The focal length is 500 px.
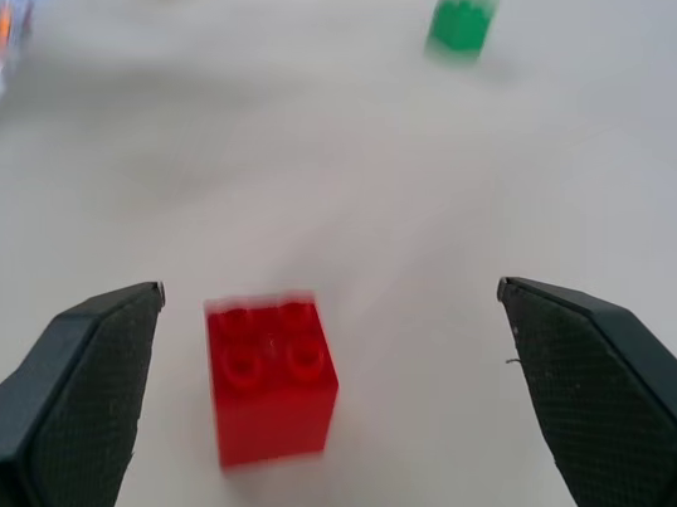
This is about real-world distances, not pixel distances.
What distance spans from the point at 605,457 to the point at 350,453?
0.093 meters

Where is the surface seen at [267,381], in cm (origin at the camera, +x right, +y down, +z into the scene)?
(-1.8, 3.3, 12.6)

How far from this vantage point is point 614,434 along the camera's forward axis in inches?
2.73

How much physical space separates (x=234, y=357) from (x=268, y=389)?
1.2cm

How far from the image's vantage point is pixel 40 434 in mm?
55

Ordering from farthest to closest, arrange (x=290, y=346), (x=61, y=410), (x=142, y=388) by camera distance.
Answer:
(x=290, y=346) → (x=142, y=388) → (x=61, y=410)

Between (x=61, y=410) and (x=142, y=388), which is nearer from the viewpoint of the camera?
(x=61, y=410)

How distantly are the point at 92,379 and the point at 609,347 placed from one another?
2.85 inches

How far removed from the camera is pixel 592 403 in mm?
74

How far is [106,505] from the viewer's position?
70mm

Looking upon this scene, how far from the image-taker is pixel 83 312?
0.074m

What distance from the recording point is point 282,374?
5.03 inches

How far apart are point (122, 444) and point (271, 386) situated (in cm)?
5.2

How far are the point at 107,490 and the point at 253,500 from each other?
0.260 feet

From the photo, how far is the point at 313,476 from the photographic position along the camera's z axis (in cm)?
14.7

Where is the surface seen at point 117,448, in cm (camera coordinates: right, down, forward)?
(-3.4, 3.0, 7.4)

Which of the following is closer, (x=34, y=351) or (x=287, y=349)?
(x=34, y=351)

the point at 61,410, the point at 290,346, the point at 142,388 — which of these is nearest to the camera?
the point at 61,410

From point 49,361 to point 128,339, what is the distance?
0.019m

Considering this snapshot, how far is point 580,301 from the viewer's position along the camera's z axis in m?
0.083

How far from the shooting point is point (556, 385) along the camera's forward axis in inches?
3.30

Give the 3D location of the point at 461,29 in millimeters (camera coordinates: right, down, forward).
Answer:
(90, -164, 368)

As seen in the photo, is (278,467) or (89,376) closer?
(89,376)
